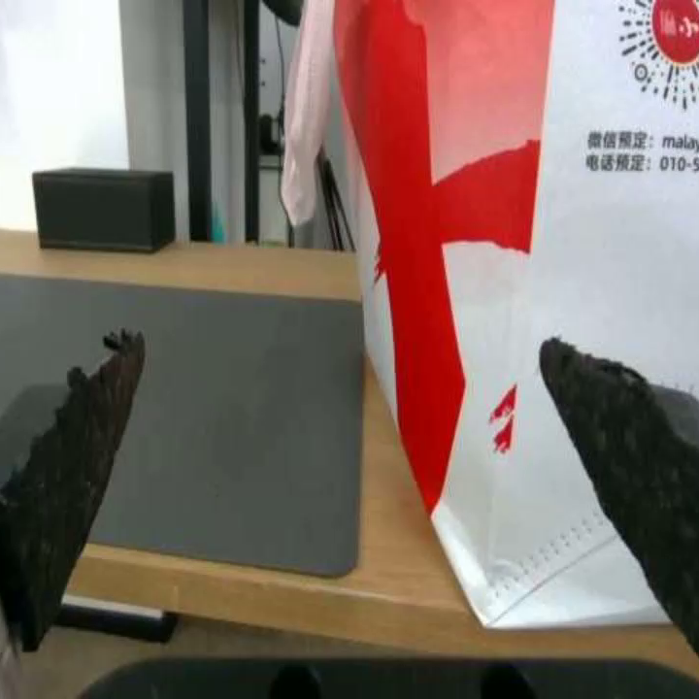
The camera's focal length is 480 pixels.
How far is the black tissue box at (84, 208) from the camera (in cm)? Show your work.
Actual span ~ 23.0 cm
Opposite edges: (35, 206), (174, 212)
Apparent span = sqrt((174 - 35)**2 + (212 - 206)**2) = 139 px
Depth = focal length * actual span / apparent span = 480 * 23.0 / 139 = 79.4 cm
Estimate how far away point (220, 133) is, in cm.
124.6
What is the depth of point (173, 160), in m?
1.09
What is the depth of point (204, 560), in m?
0.27
